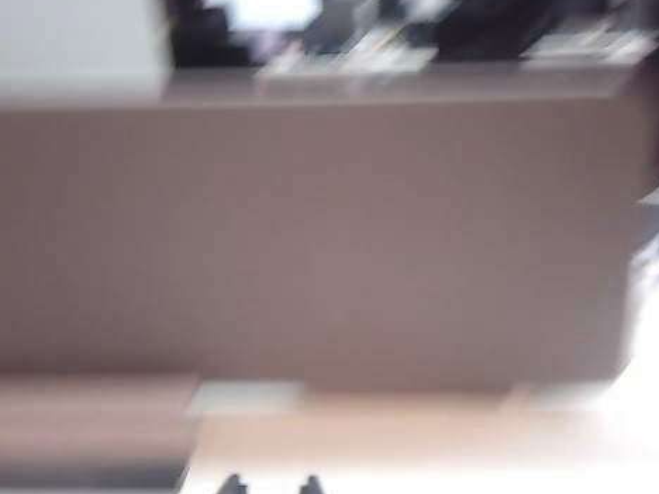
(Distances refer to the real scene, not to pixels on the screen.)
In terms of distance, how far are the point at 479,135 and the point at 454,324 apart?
7.57 inches

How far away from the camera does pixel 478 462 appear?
0.582 m

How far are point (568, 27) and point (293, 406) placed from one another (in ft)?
9.300

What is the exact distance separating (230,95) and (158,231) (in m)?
0.142

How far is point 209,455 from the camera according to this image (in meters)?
0.606

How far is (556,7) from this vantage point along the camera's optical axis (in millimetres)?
2942

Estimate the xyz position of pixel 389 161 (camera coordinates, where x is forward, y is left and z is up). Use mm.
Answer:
(540, -51, 73)

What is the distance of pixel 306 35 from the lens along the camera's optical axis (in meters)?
3.484

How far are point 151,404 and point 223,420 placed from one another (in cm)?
7.5

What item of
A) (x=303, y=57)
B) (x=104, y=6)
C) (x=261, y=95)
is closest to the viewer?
(x=261, y=95)

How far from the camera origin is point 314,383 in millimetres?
659

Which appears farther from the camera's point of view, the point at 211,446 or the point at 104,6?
the point at 104,6

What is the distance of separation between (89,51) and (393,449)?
67.60 inches

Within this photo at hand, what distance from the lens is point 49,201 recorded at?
55.6 centimetres

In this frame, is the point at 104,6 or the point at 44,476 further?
the point at 104,6

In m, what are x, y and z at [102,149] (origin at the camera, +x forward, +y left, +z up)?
(0.534, 0.188, 0.080)

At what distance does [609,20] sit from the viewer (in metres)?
2.973

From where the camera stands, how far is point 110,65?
6.389 ft

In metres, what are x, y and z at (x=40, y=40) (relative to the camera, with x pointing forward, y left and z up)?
(1.906, 0.851, 0.609)

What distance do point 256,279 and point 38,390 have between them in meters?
0.257

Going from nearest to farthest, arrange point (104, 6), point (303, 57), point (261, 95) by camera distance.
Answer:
point (261, 95) < point (104, 6) < point (303, 57)

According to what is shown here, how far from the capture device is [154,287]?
23.55 inches

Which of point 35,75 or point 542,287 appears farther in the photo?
point 35,75
